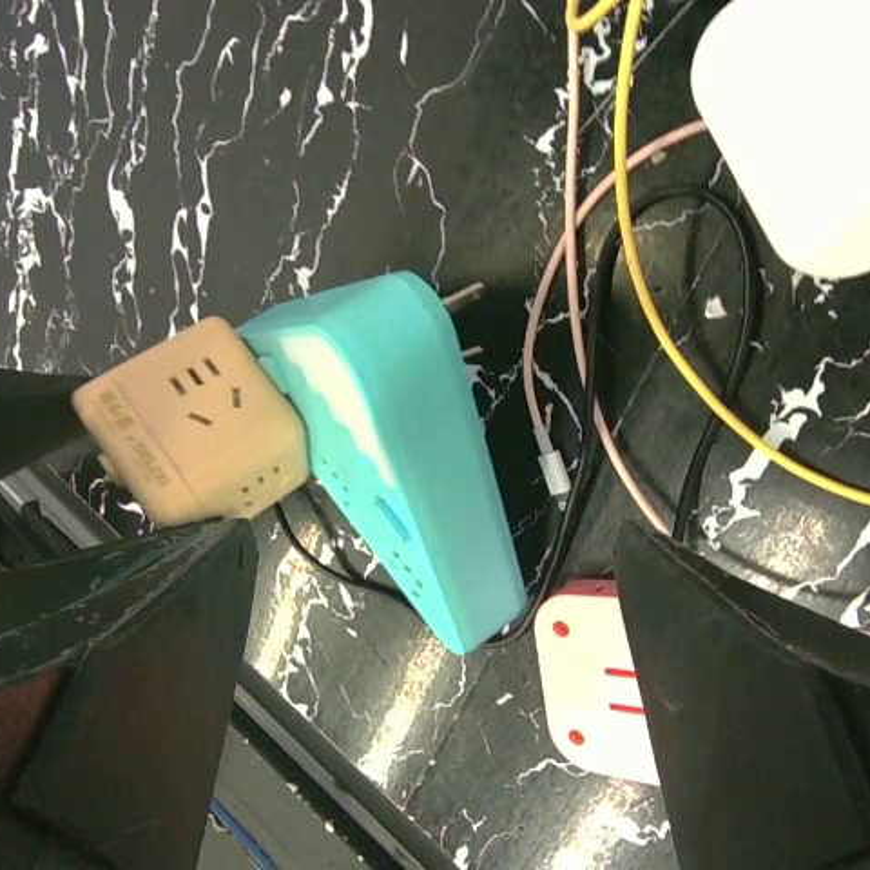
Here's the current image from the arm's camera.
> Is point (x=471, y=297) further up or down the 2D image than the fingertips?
Up
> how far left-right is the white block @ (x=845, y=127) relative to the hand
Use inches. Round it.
Right by 3 inches
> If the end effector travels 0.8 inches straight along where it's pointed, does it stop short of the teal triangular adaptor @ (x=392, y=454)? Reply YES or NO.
YES
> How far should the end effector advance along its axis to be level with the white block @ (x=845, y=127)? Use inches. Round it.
2 inches
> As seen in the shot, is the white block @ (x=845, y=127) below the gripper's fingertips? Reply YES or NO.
NO
